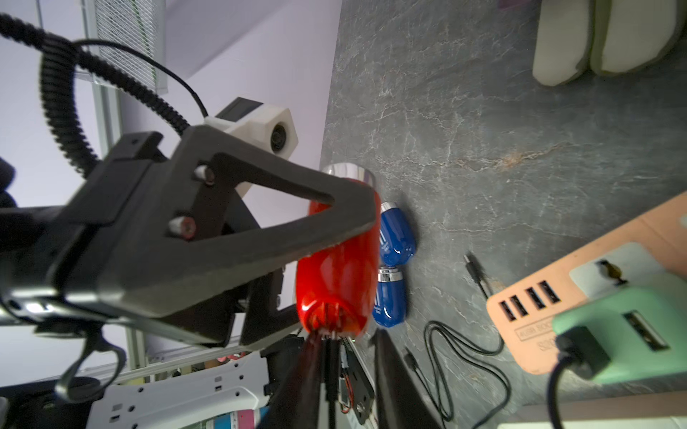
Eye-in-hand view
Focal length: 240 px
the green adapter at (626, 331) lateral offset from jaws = right 10.5 centimeters
